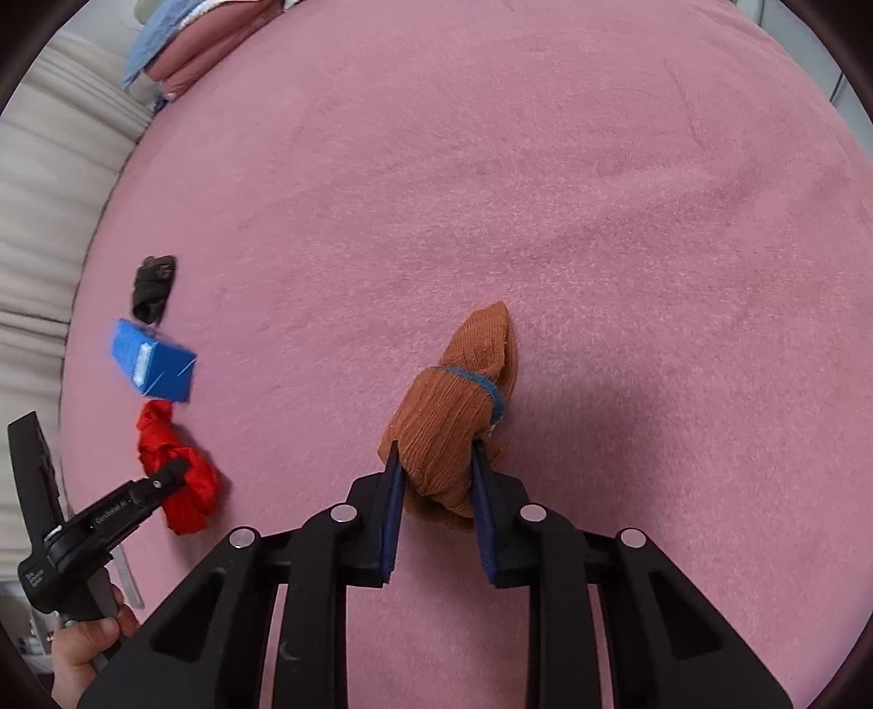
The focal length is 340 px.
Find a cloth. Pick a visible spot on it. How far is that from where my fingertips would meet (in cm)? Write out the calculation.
Where the fingertips would meet: pixel (437, 459), depth ≈ 12.9 cm
Cloth: pixel (447, 409), depth ≈ 12.2 cm
Ahead = object depth − fingertip depth = 12.2 − 12.9 = -0.7 cm
Right of the fingertips ≈ 0.3 cm
Down from the fingertips ≈ -2.1 cm
Distance = √(ahead² + right² + down²) = √((-0.7)² + 0.3² + (-2.1)²) = 2.2 cm
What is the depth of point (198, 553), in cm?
21.5
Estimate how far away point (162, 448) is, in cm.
18.6
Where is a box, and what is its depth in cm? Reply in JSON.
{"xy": [159, 367], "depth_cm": 20.5}
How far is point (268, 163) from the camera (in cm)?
25.3
